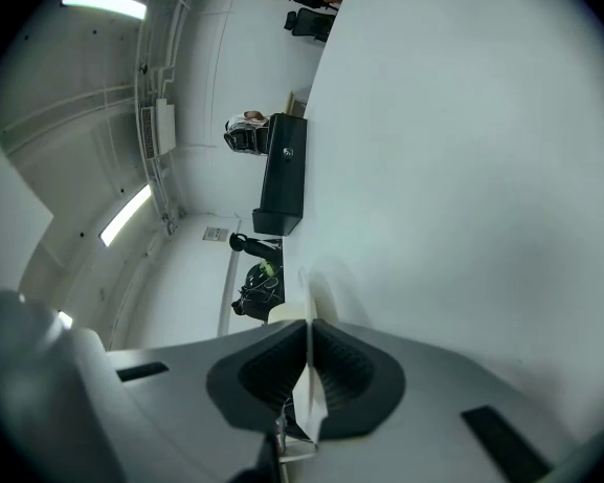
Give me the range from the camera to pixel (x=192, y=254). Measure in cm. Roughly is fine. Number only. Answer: 293
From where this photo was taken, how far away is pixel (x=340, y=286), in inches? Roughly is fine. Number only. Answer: 5
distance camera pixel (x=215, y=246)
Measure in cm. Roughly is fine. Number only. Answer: 322
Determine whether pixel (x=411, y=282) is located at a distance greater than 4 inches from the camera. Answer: No.
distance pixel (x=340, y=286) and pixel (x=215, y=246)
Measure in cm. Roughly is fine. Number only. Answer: 365
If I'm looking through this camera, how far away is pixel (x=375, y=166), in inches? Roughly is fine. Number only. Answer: 4
